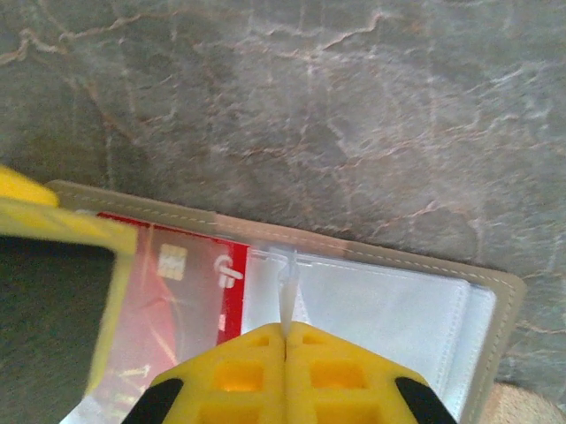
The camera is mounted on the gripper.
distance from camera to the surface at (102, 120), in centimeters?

Roughly 10.9cm.

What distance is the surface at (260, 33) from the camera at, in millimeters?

Around 102mm.

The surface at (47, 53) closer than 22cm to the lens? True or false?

true

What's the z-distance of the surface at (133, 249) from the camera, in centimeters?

It's roughly 7.7cm from the lens.

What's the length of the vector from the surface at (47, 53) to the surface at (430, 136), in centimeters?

12.1cm

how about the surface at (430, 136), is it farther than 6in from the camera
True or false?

false

